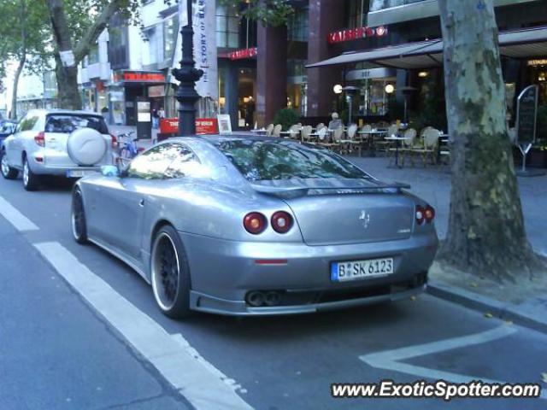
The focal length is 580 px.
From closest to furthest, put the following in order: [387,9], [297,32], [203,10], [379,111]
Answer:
[203,10], [387,9], [379,111], [297,32]

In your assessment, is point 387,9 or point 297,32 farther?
point 297,32

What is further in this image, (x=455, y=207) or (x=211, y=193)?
(x=455, y=207)

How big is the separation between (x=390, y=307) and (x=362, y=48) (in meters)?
22.1

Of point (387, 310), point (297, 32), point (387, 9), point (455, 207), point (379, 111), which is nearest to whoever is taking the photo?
point (387, 310)

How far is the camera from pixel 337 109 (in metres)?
25.3

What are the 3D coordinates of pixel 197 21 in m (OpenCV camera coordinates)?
(-1.82, -4.36, 13.87)

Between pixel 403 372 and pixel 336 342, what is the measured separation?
66cm

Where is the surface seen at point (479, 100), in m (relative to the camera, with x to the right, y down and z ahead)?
(2.03, -1.03, 5.75)

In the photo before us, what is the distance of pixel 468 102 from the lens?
5.79 m

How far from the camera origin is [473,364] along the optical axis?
404 centimetres

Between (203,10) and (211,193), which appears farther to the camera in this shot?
(203,10)

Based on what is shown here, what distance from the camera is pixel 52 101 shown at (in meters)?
74.1

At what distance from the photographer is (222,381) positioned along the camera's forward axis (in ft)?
12.1

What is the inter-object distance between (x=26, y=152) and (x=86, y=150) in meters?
1.73

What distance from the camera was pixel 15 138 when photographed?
13094mm

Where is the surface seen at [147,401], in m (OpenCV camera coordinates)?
(-0.74, 1.15, 3.43)

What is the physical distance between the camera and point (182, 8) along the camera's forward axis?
39.7 feet

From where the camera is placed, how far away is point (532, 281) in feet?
18.2

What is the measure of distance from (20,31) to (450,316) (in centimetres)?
3678

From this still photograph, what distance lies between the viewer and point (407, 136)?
16.2 metres

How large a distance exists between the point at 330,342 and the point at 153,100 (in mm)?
43447

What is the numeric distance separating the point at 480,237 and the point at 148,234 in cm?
321
